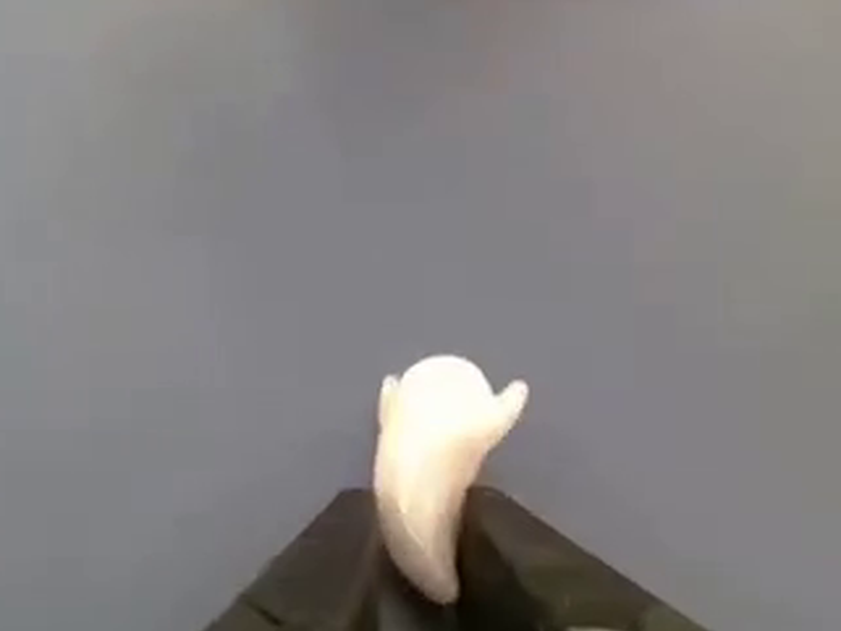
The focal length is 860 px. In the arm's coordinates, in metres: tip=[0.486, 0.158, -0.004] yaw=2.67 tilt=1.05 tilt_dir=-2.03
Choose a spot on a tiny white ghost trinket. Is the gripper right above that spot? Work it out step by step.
Tiny white ghost trinket: at (441, 464)
Where the gripper would land: (421, 550)
Gap right in the picture: about 0.003 m
Gap up in the picture: about 0.010 m
Picture right, in the arm's axes = (cos(yaw), sin(yaw)) = (cos(2.67), sin(2.67)) = (-0.891, 0.454)
Picture up, in the arm's axes = (-sin(yaw), cos(yaw)) = (-0.454, -0.891)
Move = gap right * picture right + gap up * picture up = 0.003 * (-0.891, 0.454) + 0.010 * (-0.454, -0.891) = (-0.007, -0.008) m
Goal = tip + move = (0.486, 0.158) + (-0.007, -0.008) = (0.479, 0.150) m
Distance to move = sqrt((-0.007)^2 + (-0.008)^2) = 0.011 m
Lined up (within 0.02 m)? 0.011 < 0.02, so yes
